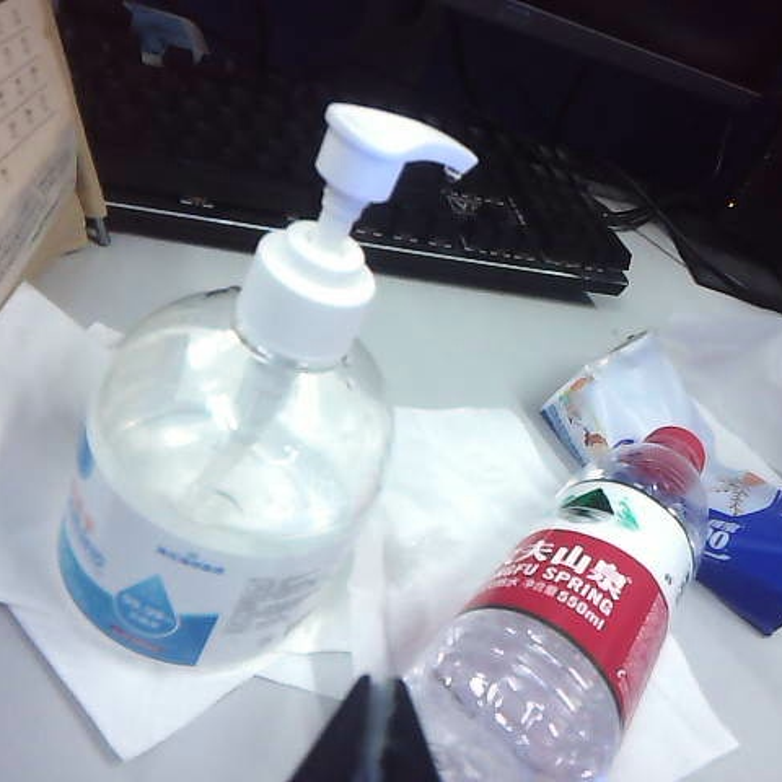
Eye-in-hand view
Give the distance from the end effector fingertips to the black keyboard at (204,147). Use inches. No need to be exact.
14 inches
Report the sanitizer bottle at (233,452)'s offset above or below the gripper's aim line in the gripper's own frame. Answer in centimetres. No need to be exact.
2 centimetres down
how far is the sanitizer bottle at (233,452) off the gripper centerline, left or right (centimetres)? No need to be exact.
5 centimetres left
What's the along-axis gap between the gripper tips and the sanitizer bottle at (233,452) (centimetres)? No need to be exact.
9 centimetres
